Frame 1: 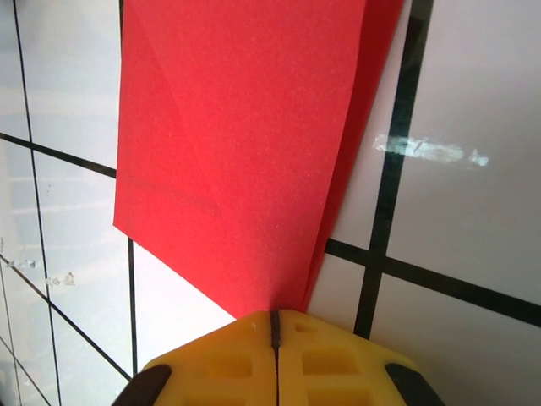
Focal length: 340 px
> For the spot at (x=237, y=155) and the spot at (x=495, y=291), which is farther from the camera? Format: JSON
{"estimate": "spot at (x=237, y=155)"}
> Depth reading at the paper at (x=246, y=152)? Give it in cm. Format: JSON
{"estimate_cm": 8.8}
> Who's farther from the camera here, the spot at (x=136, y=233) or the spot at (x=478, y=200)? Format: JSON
{"estimate": "spot at (x=136, y=233)"}
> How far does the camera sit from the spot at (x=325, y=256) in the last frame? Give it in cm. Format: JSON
{"estimate_cm": 8.2}
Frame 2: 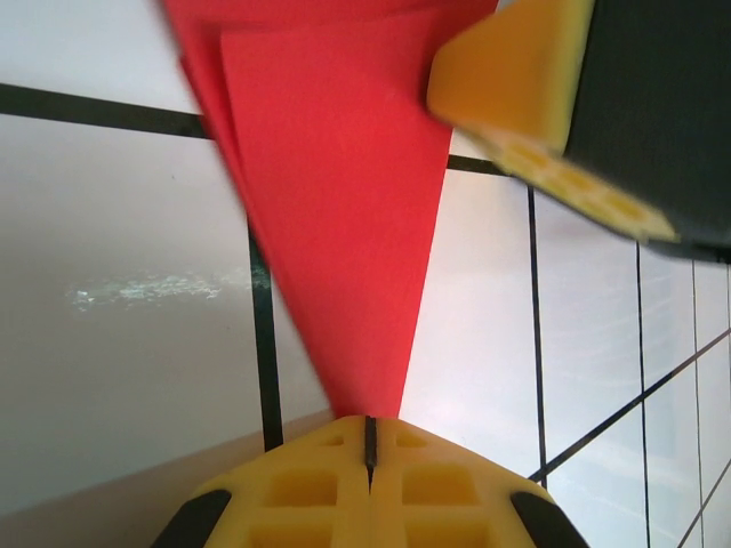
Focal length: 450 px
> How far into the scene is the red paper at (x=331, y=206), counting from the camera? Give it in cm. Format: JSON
{"estimate_cm": 9.3}
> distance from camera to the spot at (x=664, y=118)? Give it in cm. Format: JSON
{"estimate_cm": 7.9}
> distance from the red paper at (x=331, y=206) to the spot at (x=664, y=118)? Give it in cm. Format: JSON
{"estimate_cm": 6.3}
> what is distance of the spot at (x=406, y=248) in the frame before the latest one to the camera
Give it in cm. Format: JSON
{"estimate_cm": 6.9}
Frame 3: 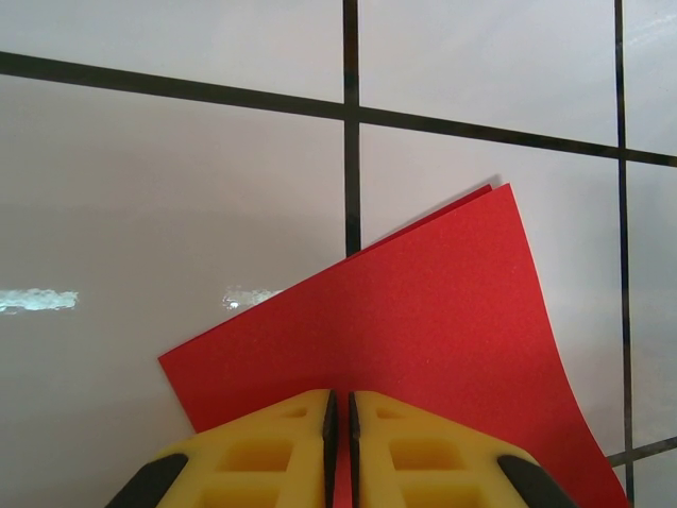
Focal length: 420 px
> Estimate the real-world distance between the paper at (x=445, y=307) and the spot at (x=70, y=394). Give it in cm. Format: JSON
{"estimate_cm": 8.4}
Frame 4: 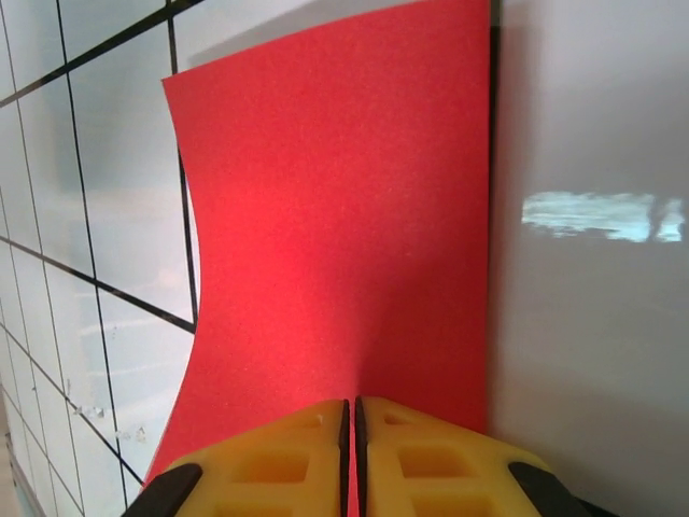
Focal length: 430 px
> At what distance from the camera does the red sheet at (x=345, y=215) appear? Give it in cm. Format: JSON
{"estimate_cm": 8.5}
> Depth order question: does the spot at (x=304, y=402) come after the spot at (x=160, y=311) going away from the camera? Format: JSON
{"estimate": false}
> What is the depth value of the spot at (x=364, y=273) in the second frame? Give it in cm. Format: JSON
{"estimate_cm": 9.8}
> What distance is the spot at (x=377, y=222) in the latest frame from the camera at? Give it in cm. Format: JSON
{"estimate_cm": 8.1}
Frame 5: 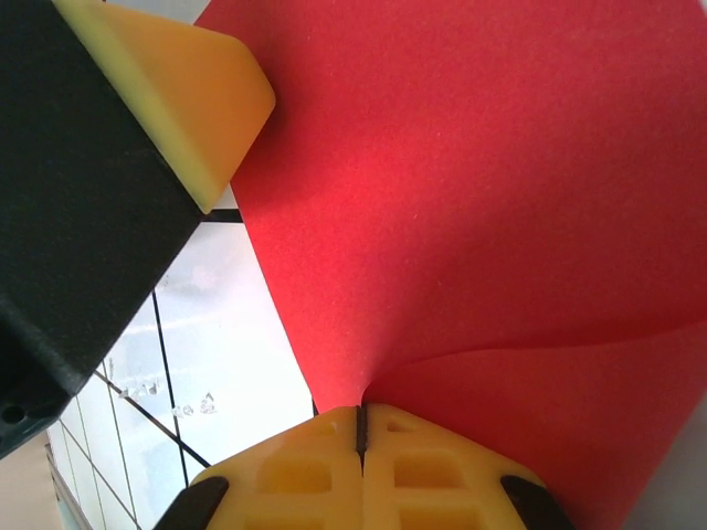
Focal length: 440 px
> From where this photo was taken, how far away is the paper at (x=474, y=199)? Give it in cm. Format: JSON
{"estimate_cm": 7.1}
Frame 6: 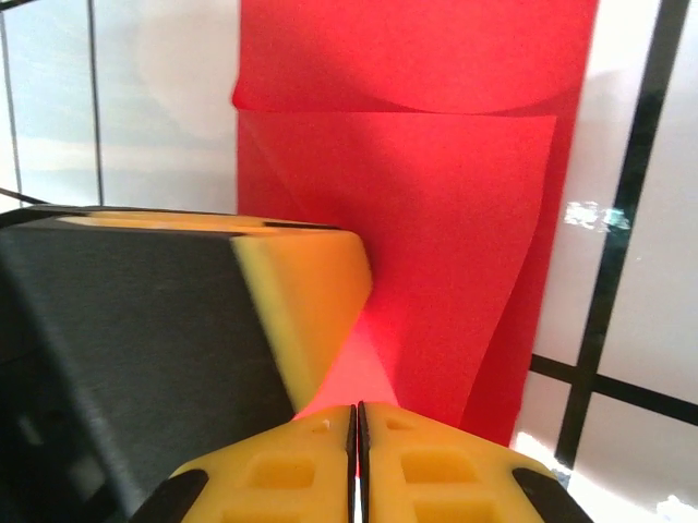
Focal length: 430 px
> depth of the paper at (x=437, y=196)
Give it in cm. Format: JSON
{"estimate_cm": 9.8}
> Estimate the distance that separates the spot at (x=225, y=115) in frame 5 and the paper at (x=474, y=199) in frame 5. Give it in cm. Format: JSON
{"estimate_cm": 4.7}
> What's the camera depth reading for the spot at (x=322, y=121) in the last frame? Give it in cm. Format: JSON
{"estimate_cm": 11.4}
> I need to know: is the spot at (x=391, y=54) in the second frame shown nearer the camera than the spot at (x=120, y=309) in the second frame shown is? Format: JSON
{"estimate": false}
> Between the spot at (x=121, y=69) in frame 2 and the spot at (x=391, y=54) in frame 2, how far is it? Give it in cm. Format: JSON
{"estimate_cm": 6.0}
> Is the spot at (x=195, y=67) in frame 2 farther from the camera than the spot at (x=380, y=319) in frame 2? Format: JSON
{"estimate": false}
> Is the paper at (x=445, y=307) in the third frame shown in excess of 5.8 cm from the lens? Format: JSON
{"estimate": true}
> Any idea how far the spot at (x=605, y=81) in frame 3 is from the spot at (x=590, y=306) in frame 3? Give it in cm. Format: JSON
{"estimate_cm": 7.4}
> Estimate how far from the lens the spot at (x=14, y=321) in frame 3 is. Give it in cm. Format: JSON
{"estimate_cm": 7.2}
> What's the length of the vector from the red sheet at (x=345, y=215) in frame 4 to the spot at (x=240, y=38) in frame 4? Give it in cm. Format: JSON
{"estimate_cm": 5.6}
